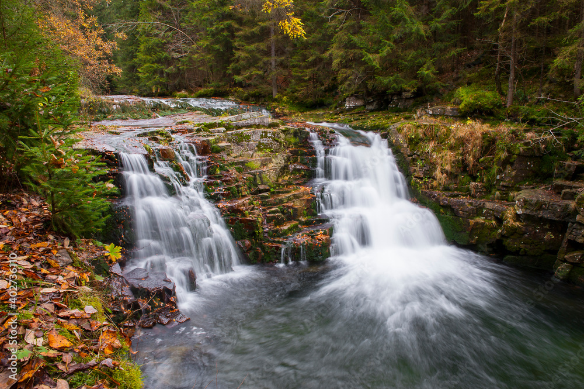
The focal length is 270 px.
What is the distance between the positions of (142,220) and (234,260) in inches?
94.3

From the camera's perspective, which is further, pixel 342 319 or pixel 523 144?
pixel 523 144

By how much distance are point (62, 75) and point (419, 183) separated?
30.8 ft

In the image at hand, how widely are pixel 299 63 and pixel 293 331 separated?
55.1 ft

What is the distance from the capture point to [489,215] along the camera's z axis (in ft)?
24.7

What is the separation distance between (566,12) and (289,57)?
1428cm

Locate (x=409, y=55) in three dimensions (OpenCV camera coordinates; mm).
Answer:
(5329, -6295, 12344)

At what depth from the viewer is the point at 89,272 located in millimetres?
3686

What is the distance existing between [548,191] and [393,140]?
4740 mm

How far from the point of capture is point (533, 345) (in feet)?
14.9

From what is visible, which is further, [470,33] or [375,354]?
[470,33]

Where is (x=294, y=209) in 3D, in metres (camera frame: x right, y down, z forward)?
(0.08, 0.43, 8.12)

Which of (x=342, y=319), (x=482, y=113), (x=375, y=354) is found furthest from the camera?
(x=482, y=113)

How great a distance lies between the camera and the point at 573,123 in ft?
25.0

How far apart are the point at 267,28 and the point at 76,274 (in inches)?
795

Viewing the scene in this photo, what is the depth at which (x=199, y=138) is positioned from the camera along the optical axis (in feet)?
29.8

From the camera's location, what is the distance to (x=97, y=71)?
12.9 meters

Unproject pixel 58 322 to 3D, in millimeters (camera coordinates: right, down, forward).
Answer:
(-2294, 1249, 2674)

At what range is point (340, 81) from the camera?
15.8 meters

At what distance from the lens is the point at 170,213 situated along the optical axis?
22.0ft

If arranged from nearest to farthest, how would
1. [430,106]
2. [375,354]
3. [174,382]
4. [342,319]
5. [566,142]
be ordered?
1. [174,382]
2. [375,354]
3. [342,319]
4. [566,142]
5. [430,106]

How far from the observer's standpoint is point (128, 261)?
5730mm

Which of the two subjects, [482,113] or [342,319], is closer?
[342,319]
